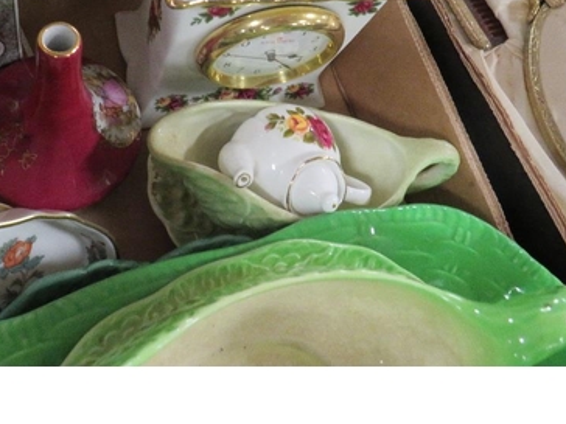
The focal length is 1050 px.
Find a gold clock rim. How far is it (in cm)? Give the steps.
Position in the image: (269, 27)
Edge pixels: (196, 61), (342, 24)
Apparent size = √((342 - 196)² + (61 - 24)²) = 151 px
True size ≈ 6.5 cm
Distance = focal length × true size / apparent size = 1050 × 6.5 / 151 = 45.2 cm
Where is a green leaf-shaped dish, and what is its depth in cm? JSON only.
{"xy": [322, 319], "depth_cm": 42.5}
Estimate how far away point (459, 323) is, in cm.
41.2
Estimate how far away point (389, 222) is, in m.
0.45
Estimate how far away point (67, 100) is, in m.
0.44
